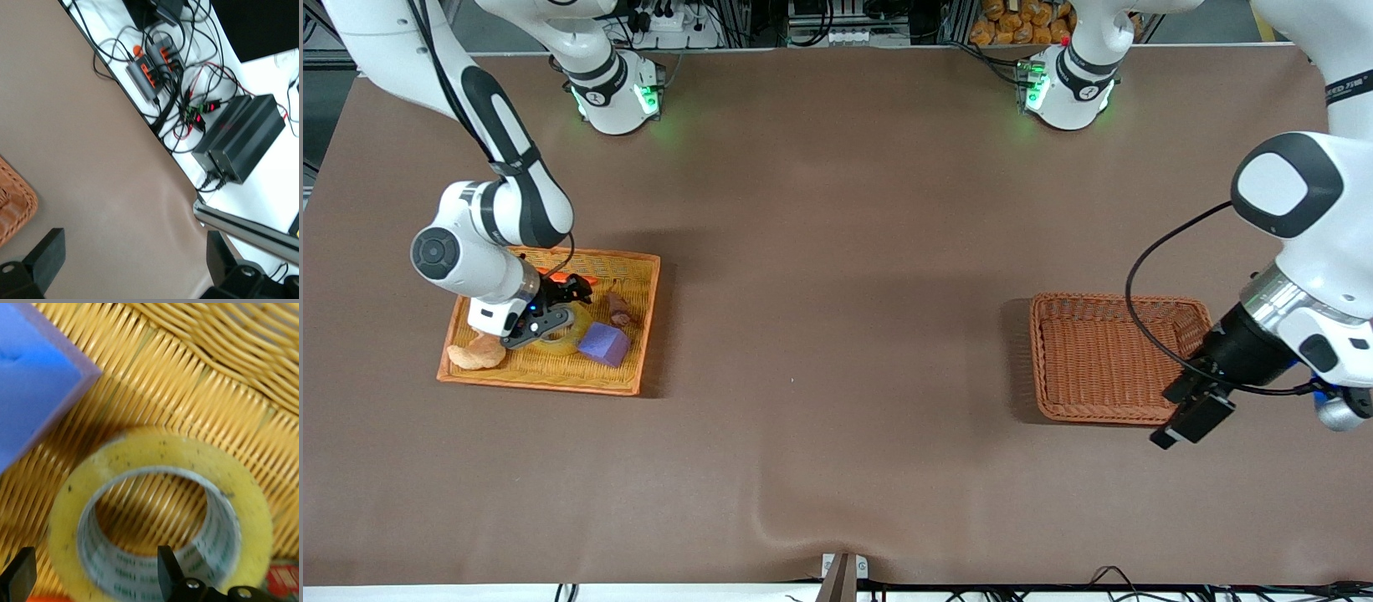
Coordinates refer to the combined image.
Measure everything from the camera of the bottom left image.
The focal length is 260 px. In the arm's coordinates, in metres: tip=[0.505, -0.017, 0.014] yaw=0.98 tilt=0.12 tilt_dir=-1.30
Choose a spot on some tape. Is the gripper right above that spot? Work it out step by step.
Tape: pixel (67, 520)
Spot straight below the gripper: (96, 554)
Gap right in the picture ≈ -0.010 m
Gap up in the picture ≈ 0.037 m
Picture right, in the arm's axes = (cos(yaw), sin(yaw)) = (cos(0.98), sin(0.98)) = (0.557, 0.830)
Picture up, in the arm's axes = (-sin(yaw), cos(yaw)) = (-0.830, 0.557)
Move = gap right * picture right + gap up * picture up = -0.010 * (0.557, 0.830) + 0.037 * (-0.830, 0.557) = (-0.036, 0.012) m
New position = tip + move = (0.505, -0.017) + (-0.036, 0.012) = (0.469, -0.005) m
Distance to move = sqrt((-0.036)^2 + 0.012^2) = 0.038 m
Lined up (within 0.02 m)? 0.038 >= 0.02, so no
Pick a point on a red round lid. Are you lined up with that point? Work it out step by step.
Red round lid: pixel (297, 586)
Spot straight below the gripper: (96, 554)
Gap right in the picture ≈ 0.120 m
Gap up in the picture ≈ -0.011 m
Picture right, in the arm's axes = (cos(yaw), sin(yaw)) = (cos(0.98), sin(0.98)) = (0.557, 0.830)
Picture up, in the arm's axes = (-sin(yaw), cos(yaw)) = (-0.830, 0.557)
Move = gap right * picture right + gap up * picture up = 0.120 * (0.557, 0.830) + (-0.011) * (-0.830, 0.557) = (0.076, 0.093) m
New position = tip + move = (0.505, -0.017) + (0.076, 0.093) = (0.581, 0.076) m
Distance to move = sqrt(0.076^2 + 0.093^2) = 0.120 m
Lined up (within 0.02 m)? 0.120 >= 0.02, so no
